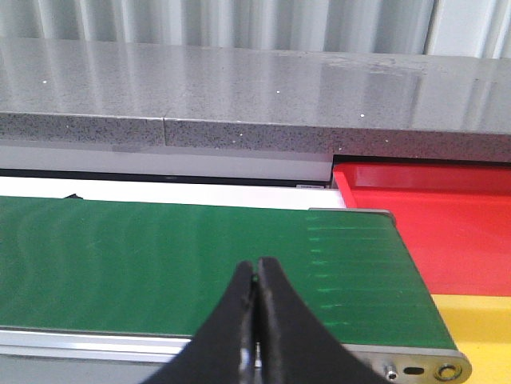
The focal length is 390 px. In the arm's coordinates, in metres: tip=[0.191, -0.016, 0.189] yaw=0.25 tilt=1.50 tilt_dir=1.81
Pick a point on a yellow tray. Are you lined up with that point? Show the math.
Yellow tray: pixel (479, 328)
Where the gripper would land, going straight down: below the image
Offset right in the image: about 0.183 m
Offset up in the image: about 0.148 m
Image right, in the arm's axes = (cos(yaw), sin(yaw)) = (cos(0.25), sin(0.25)) = (0.969, 0.247)
Image up, in the arm's axes = (-sin(yaw), cos(yaw)) = (-0.247, 0.969)
Move = offset right * image right + offset up * image up = 0.183 * (0.969, 0.247) + 0.148 * (-0.247, 0.969) = (0.141, 0.189) m
Target = tip + move = (0.191, -0.016) + (0.141, 0.189) = (0.332, 0.173) m
Length of the move = sqrt(0.141^2 + 0.189^2) = 0.236 m
Lined up (within 0.02 m)? 0.236 >= 0.02, so no
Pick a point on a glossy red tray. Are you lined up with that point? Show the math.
Glossy red tray: pixel (431, 224)
Where the gripper would land, going straight down: below the image
Offset right in the image: about 0.214 m
Offset up in the image: about 0.318 m
Image right, in the arm's axes = (cos(yaw), sin(yaw)) = (cos(0.25), sin(0.25)) = (0.969, 0.247)
Image up, in the arm's axes = (-sin(yaw), cos(yaw)) = (-0.247, 0.969)
Move = offset right * image right + offset up * image up = 0.214 * (0.969, 0.247) + 0.318 * (-0.247, 0.969) = (0.129, 0.361) m
Target = tip + move = (0.191, -0.016) + (0.129, 0.361) = (0.320, 0.345) m
Length of the move = sqrt(0.129^2 + 0.361^2) = 0.383 m
Lined up (within 0.02 m)? 0.383 >= 0.02, so no
